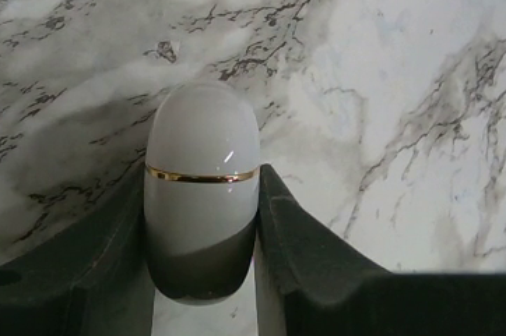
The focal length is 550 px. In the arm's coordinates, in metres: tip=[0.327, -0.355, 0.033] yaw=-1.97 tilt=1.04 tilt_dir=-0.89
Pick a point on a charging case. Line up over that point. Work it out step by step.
Charging case: at (202, 163)
Spot straight below the gripper: (175, 170)
Error right in the picture: about -0.020 m, after correcting for the viewing angle (in raw pixels, the point is right of the landing spot)
Error up in the picture: about 0.007 m
Picture right, in the arm's axes = (cos(yaw), sin(yaw)) = (cos(-1.97), sin(-1.97)) = (-0.389, -0.921)
Picture up, in the arm's axes = (-sin(yaw), cos(yaw)) = (0.921, -0.389)
Move = error right * picture right + error up * picture up = -0.020 * (-0.389, -0.921) + 0.007 * (0.921, -0.389) = (0.014, 0.016) m
Goal = tip + move = (0.327, -0.355) + (0.014, 0.016) = (0.341, -0.339) m
Distance to move = sqrt(0.014^2 + 0.016^2) = 0.021 m
Already lined up (within 0.02 m)? 0.021 >= 0.02, so no
